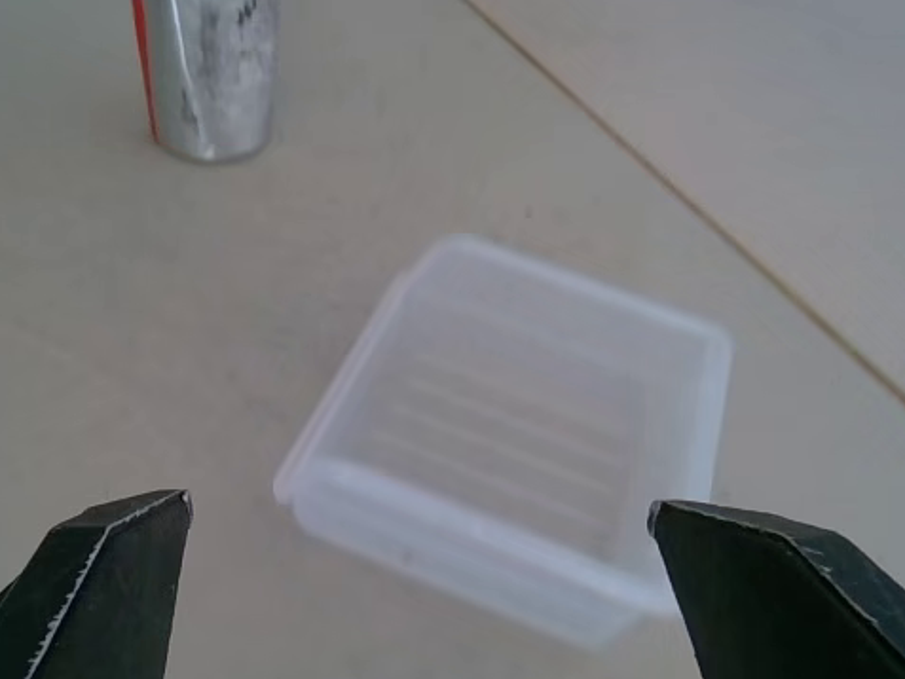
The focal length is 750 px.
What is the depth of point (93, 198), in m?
0.30
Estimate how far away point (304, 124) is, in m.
0.35
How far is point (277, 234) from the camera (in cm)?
30.0
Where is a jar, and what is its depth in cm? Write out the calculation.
Location: (203, 67)
Endpoints: (143, 76), (274, 76)
Apparent size = 274 - 143 = 131 px
Actual size ≈ 5.2 cm
Distance = focal length · actual size / apparent size = 750 · 5.2 / 131 = 29.8 cm
